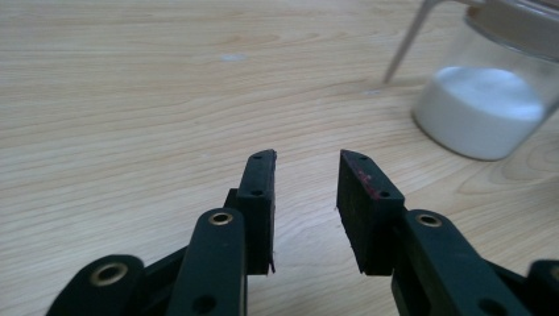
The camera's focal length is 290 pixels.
Q: What distance is the surface at <197, 128> from the camera at? Say it as you would aloud.
A: Seven inches
Q: What is the Euclidean distance between the surface at <17, 235> and the surface at <268, 198>? Say it as you would aloud.
A: Five inches
Q: Looking at this photo, what's the depth of the surface at <268, 198>? Say it as you would aloud.
A: Three inches
Q: Which is more close to camera, the surface at <23, 199> or the surface at <524, 241>?
A: The surface at <23, 199>
Q: Depth of the surface at <17, 235> from the viewer? Say it as you would aloud.
A: Five inches
Q: Estimate how far from the lens the surface at <185, 171> is. Say it as you would aloud.
A: Six inches
Q: What's the range from the camera to the surface at <57, 279>? Say it as you would aloud.
A: Four inches
